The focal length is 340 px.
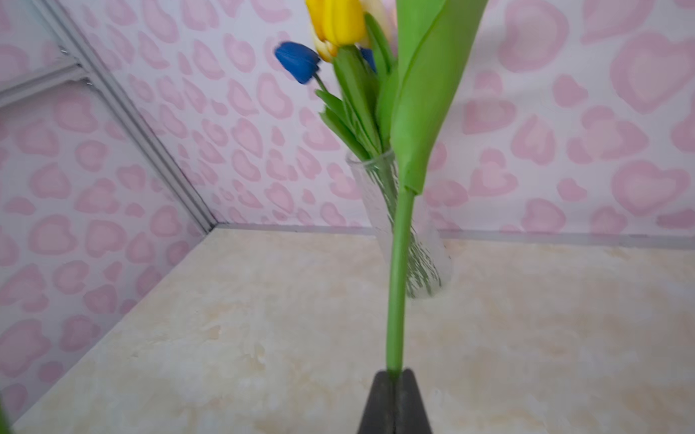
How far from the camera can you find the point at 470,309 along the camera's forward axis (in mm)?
398

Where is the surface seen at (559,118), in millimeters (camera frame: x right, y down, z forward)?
(244, -106, 352)

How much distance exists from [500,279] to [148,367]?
0.543m

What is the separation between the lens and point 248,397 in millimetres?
451

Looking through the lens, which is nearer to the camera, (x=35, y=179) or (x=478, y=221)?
(x=478, y=221)

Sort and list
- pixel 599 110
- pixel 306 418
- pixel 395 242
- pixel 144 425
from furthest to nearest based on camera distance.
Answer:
pixel 144 425
pixel 306 418
pixel 599 110
pixel 395 242

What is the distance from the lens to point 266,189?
72.5 cm

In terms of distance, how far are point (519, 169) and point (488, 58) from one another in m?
0.141

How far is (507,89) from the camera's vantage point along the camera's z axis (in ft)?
1.191

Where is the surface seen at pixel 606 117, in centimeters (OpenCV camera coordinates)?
(28.2, -10.2, 32.6)

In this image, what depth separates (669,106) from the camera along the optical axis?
29.1cm

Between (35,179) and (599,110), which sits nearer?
(599,110)

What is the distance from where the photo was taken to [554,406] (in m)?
0.290

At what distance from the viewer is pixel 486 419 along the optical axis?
1.013ft

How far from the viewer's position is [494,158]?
1.389 ft

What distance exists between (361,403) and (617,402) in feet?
0.800

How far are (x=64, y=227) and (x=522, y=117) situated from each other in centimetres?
83.2

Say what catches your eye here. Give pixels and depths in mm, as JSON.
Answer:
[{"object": "stem", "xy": [397, 286], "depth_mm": 95}]
